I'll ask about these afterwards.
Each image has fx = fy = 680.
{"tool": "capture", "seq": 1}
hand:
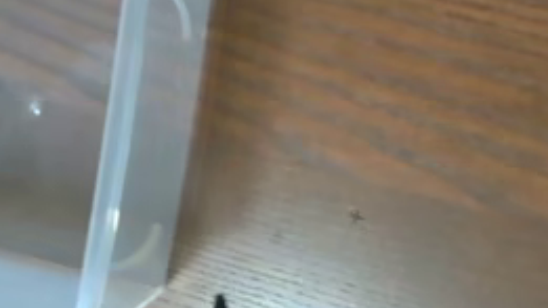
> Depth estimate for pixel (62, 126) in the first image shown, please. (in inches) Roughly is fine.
14
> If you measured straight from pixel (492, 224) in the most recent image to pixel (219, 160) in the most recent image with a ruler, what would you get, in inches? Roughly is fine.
5
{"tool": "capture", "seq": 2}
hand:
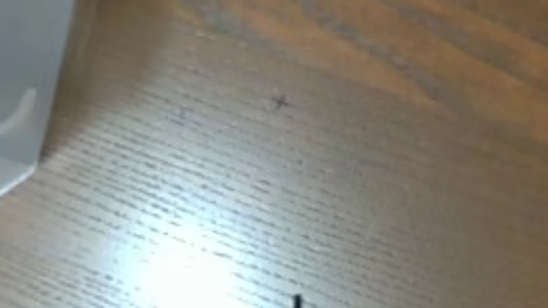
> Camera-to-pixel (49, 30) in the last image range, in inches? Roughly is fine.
10
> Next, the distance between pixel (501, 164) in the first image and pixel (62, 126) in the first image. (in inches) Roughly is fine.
8
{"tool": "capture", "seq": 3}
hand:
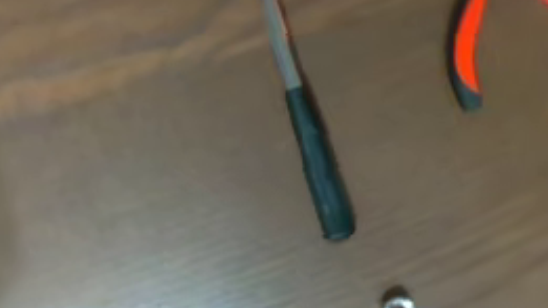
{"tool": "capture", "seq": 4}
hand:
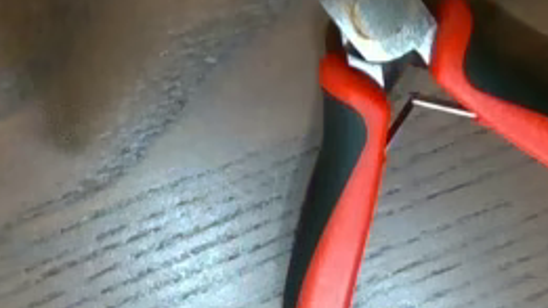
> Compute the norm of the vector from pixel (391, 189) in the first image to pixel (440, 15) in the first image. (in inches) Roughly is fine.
3
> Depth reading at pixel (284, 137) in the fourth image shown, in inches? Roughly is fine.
5
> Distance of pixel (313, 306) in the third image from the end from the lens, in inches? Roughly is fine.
11
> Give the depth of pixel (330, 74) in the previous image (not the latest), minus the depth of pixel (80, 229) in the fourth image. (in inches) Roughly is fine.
9
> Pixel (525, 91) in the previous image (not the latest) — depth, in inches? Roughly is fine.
14
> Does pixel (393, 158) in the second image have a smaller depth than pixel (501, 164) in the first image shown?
yes
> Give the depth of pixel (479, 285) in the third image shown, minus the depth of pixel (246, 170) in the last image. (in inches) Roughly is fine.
10
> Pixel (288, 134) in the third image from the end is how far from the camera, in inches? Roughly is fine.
10
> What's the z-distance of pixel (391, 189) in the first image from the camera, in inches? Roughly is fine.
12
